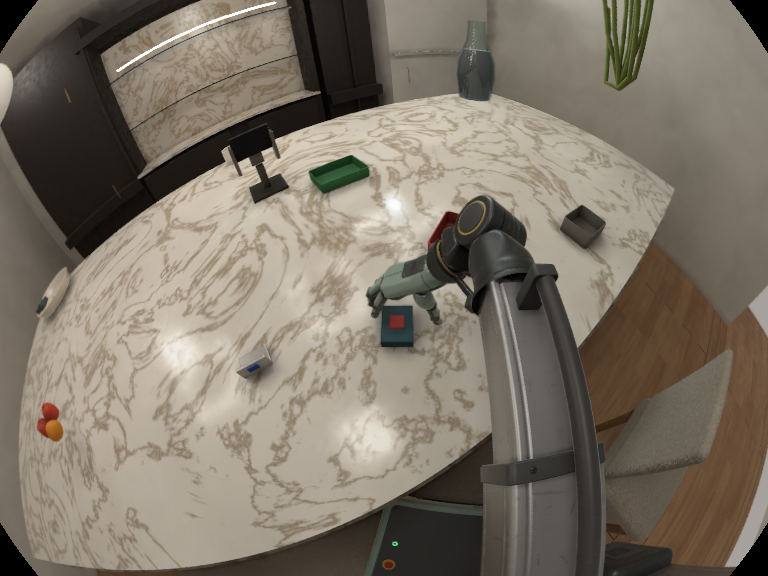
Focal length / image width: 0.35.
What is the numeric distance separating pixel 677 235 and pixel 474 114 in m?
2.368

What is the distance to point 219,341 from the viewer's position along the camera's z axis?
0.535 meters

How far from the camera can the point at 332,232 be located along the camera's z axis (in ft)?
2.345

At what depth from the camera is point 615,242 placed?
0.610 m

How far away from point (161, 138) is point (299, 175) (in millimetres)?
2000

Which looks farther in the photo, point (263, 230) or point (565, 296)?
point (263, 230)

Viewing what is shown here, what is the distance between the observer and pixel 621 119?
1490 millimetres

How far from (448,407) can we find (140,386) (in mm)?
738

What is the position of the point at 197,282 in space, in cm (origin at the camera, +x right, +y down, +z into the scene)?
(-54.1, -1.6, 65.8)

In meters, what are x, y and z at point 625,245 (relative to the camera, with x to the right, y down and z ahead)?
(0.751, -0.132, 0.600)

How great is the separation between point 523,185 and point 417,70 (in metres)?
2.256

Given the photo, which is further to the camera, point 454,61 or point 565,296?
point 454,61

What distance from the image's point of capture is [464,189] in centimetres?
79.2

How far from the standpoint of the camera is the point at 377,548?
675mm

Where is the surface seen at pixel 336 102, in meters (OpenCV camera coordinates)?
(-0.428, -1.672, 2.025)

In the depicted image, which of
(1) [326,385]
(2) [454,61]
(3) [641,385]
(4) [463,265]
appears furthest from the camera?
(2) [454,61]

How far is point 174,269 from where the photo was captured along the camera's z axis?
710mm

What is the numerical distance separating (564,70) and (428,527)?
3655mm

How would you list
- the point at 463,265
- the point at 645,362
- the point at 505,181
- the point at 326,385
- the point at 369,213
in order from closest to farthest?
the point at 463,265 → the point at 326,385 → the point at 369,213 → the point at 505,181 → the point at 645,362

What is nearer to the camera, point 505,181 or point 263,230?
point 263,230

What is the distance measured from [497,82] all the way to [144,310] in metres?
3.890

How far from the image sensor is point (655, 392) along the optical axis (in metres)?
1.026

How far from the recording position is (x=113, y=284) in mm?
723
